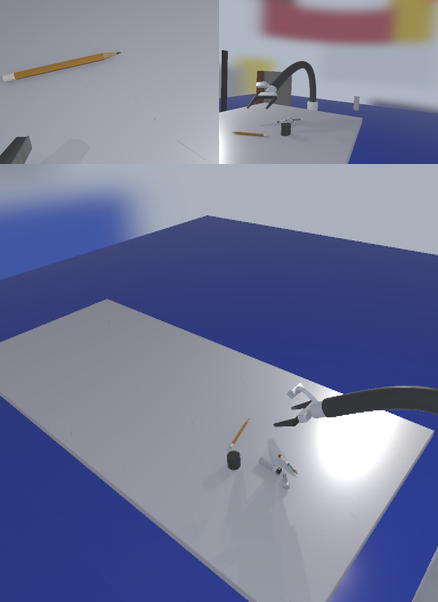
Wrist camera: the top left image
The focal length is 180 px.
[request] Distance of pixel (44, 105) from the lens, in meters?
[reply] It's 0.197 meters away.
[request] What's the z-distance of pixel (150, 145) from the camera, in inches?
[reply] Pixel (150, 145) sits about 6.4 inches away.
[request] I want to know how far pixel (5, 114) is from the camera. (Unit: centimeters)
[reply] About 19.6 centimeters.
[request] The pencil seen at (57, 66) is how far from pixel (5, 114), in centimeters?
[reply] Around 7.8 centimeters, point to point.
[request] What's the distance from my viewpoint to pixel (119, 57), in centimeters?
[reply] It's roughly 22.3 centimeters from the lens.
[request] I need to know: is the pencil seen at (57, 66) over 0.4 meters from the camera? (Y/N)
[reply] N
